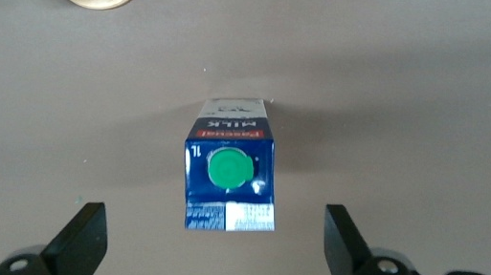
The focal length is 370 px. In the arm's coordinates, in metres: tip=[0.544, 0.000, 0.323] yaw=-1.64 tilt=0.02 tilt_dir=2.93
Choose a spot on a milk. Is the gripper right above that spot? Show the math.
Milk: pixel (230, 176)
Where the gripper would land: (226, 144)
Gap right in the picture ~ 0.003 m
Gap up in the picture ~ -0.022 m
Picture right, in the arm's axes = (cos(yaw), sin(yaw)) = (cos(-1.64), sin(-1.64)) = (-0.069, -0.998)
Picture up, in the arm's axes = (-sin(yaw), cos(yaw)) = (0.998, -0.069)
Move = gap right * picture right + gap up * picture up = 0.003 * (-0.069, -0.998) + (-0.022) * (0.998, -0.069) = (-0.022, -0.001) m
Target = tip + move = (0.544, 0.000) + (-0.022, -0.001) = (0.522, -0.001) m
Distance to move = sqrt((-0.022)**2 + (-0.001)**2) = 0.022 m
Lined up (within 0.02 m)? 0.022 >= 0.02, so no
